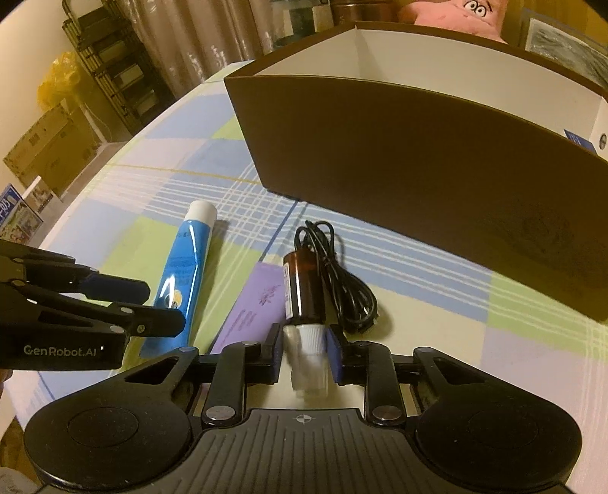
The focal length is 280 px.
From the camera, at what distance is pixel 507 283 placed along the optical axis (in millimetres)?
172

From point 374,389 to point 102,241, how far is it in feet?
1.121

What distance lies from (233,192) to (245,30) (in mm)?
1497

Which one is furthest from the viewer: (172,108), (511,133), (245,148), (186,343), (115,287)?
(172,108)

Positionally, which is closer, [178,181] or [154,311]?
[154,311]

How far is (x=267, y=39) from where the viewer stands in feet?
3.905

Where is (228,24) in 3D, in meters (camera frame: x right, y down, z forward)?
(-0.422, -1.347, 1.139)

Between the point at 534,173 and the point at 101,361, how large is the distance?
0.734ft

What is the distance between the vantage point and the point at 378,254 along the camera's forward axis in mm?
208

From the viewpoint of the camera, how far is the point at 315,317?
0.145 metres

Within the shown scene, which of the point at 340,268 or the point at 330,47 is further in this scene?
the point at 330,47

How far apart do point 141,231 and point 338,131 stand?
23.2 cm

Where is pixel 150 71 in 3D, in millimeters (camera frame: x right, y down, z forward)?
(-1181, -1485, 1593)

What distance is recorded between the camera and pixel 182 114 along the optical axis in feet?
1.434

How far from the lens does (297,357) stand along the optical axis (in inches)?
5.24

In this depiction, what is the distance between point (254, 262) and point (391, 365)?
0.163 meters

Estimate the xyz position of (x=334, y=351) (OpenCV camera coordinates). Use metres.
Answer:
(0.012, 0.035, 0.109)

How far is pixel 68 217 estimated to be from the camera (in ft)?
1.109

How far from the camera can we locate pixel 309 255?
178mm

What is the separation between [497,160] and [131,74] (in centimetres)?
239.5

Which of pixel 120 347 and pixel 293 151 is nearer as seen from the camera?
pixel 120 347

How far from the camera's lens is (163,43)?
1355 millimetres

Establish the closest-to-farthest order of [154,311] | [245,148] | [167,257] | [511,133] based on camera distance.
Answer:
[511,133]
[154,311]
[167,257]
[245,148]
